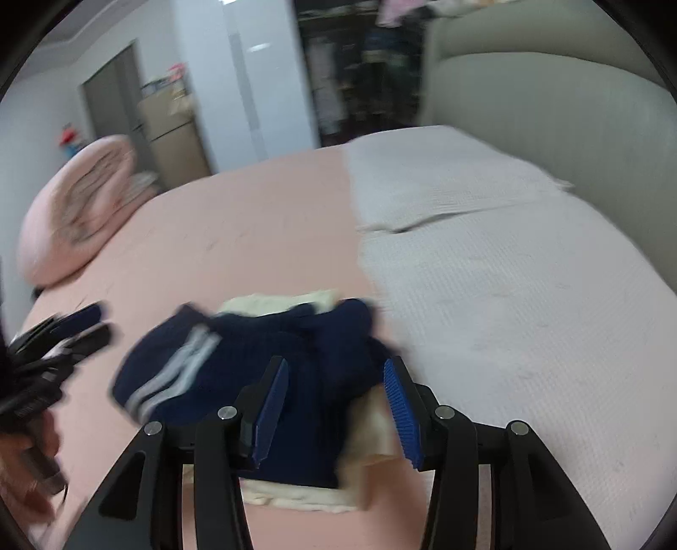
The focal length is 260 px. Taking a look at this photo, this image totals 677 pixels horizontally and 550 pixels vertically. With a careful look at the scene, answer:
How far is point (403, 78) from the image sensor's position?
1274 millimetres

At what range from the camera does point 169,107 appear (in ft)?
4.153

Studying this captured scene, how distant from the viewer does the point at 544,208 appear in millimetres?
297

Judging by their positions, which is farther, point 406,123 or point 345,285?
point 406,123

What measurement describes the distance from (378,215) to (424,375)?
294mm

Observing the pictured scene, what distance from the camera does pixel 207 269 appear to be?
45.2 cm

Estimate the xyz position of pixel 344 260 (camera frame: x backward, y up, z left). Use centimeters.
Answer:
(-39.4, 4.6, -1.4)

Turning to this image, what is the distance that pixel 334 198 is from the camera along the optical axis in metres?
0.561

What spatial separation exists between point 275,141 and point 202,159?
1.960 feet

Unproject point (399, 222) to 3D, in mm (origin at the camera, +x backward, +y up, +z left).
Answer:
(-400, 111, -103)

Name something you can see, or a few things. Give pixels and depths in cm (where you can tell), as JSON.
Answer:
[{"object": "pink sheet", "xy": [237, 237], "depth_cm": 51.4}, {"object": "grey-white waffle blanket", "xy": [487, 254], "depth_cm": 28.8}, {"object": "cream folded garment", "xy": [296, 495], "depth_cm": 15.7}, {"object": "pink pillow", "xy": [76, 212]}, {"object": "shorts", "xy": [262, 372]}]

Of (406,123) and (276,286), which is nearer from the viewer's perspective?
(276,286)

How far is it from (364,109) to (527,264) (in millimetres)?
1700

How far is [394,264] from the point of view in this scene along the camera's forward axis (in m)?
0.344

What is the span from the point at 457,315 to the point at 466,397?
90mm

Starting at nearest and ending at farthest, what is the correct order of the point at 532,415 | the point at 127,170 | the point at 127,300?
the point at 532,415 → the point at 127,300 → the point at 127,170

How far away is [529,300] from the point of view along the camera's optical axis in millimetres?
220

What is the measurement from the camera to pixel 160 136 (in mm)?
1416
